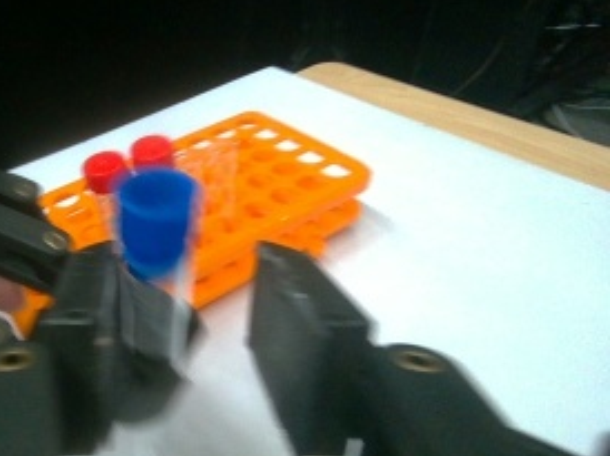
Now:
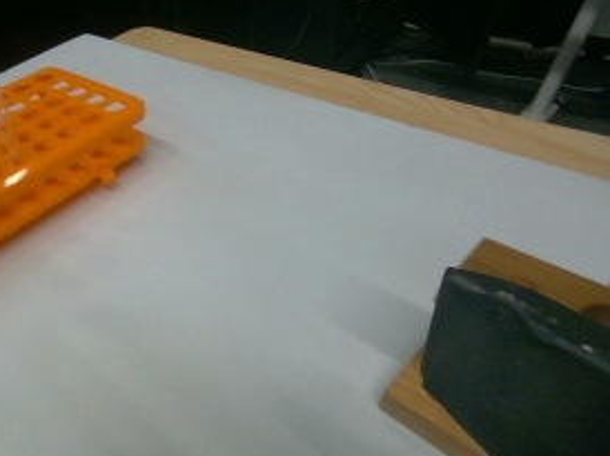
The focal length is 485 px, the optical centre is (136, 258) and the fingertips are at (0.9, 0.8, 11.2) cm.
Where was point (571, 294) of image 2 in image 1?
out of view
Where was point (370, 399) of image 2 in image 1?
out of view
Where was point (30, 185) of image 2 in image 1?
[237, 253]
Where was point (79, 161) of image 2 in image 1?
[290, 229]
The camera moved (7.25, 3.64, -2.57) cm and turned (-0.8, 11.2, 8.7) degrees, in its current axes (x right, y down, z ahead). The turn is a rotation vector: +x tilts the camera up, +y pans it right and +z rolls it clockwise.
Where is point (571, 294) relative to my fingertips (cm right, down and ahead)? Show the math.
In image 1: out of view, so can't triangulate
Estimated depth ≈ 15.5 cm
Right of the camera ≈ 14.1 cm
Down from the camera ≈ 1.1 cm
Offset = (right, down, depth) - fingertips = (14.1, 1.1, 15.5) - (0.9, 0.8, 11.2) = (13.2, 0.3, 4.3) cm
Between the fingers? no
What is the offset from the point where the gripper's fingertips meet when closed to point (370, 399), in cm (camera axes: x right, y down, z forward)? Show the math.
In image 1: out of view, so can't triangulate
Estimated depth ≈ 22.6 cm
Right of the camera = (x - centre x) * depth / focal length = (370 - 136) * 22.6 / 485 = 10.9 cm
Down from the camera = (y - centre y) * depth / focal length = (399 - 258) * 22.6 / 485 = 6.6 cm
Offset = (right, down, depth) - fingertips = (10.9, 6.6, 22.6) - (0.9, 0.8, 11.2) = (10.0, 5.8, 11.4) cm
Between the fingers? no
